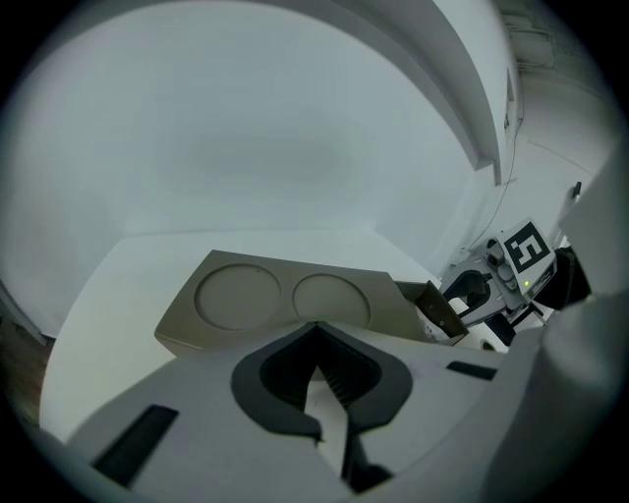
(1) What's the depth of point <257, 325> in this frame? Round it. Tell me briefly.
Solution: The z-distance from the camera to point <257, 325> is 10 centimetres.
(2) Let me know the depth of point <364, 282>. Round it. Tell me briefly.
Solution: In this image, the depth of point <364, 282> is roughly 18 centimetres.
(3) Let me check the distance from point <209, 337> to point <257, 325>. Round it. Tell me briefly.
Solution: Point <209, 337> and point <257, 325> are 4 centimetres apart.
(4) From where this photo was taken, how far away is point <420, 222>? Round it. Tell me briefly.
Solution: From the viewpoint of this photo, point <420, 222> is 68 centimetres away.
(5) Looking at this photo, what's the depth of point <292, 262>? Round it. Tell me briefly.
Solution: Point <292, 262> lies at roughly 18 centimetres from the camera.
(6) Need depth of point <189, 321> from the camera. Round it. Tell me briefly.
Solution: The depth of point <189, 321> is 9 centimetres.
